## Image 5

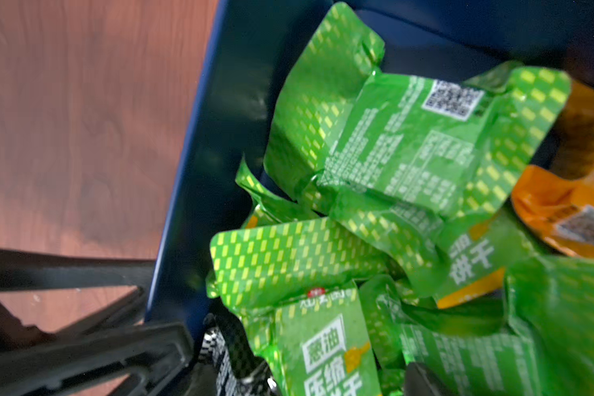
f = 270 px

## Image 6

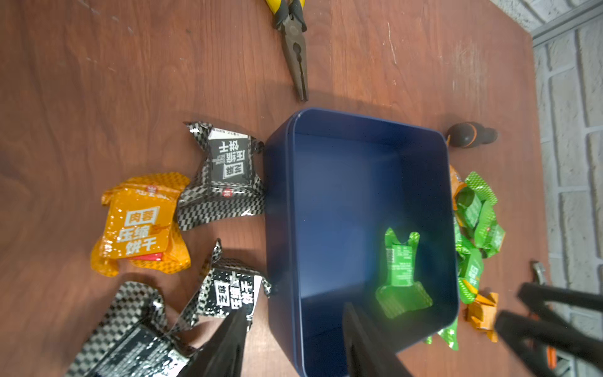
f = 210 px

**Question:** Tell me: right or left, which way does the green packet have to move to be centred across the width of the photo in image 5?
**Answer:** left

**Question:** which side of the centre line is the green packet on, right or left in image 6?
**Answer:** right

